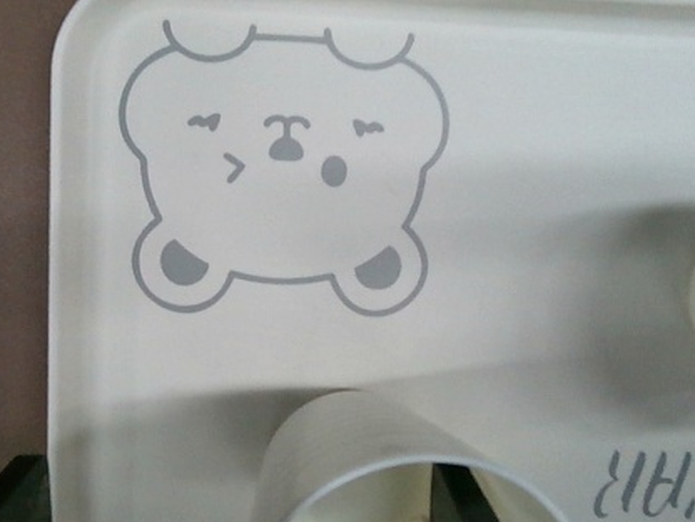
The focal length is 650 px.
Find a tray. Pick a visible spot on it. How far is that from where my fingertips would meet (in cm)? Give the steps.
Where the fingertips would meet: pixel (240, 493), depth ~ 16.4 cm
Tray: pixel (440, 198), depth ~ 20.9 cm
Ahead = object depth - fingertip depth = 20.9 - 16.4 = 4.5 cm
Right of the fingertips ~ 6.2 cm
Down from the fingertips ~ -7.8 cm
Straight-line distance = sqrt(ahead**2 + right**2 + down**2) = sqrt(4.5**2 + 6.2**2 + (-7.8)**2) = 10.9 cm
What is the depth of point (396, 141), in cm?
20.7
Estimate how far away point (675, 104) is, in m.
0.212
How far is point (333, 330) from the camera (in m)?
0.210
